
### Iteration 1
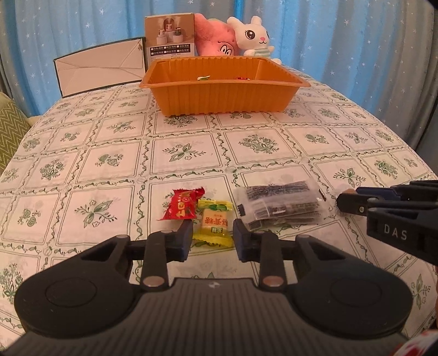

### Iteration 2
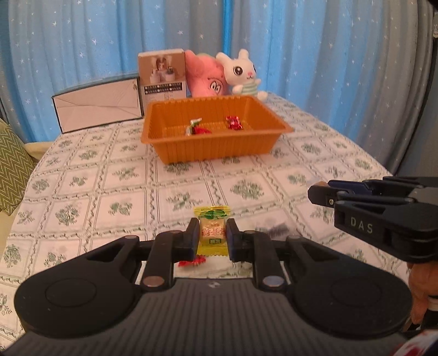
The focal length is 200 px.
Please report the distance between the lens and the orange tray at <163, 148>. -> 341 mm.
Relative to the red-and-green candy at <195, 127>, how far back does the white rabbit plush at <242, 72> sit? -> 108 mm.
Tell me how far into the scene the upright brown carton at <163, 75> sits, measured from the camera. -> 523 mm.
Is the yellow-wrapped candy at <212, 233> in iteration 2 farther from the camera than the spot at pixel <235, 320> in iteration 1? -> Yes.
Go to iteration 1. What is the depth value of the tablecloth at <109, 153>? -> 257 mm.
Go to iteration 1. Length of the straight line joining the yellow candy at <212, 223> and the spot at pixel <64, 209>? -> 169 mm.
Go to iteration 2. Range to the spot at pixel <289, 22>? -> 666 mm.
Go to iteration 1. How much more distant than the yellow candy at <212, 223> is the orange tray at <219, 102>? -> 152 mm.
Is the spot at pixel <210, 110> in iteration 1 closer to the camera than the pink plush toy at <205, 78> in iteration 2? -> Yes.
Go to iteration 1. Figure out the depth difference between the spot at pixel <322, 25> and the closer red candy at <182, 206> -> 442 mm.
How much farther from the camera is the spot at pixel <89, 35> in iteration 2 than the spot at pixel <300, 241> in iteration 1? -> 537 mm.
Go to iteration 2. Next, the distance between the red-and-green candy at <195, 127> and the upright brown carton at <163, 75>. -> 219 mm.
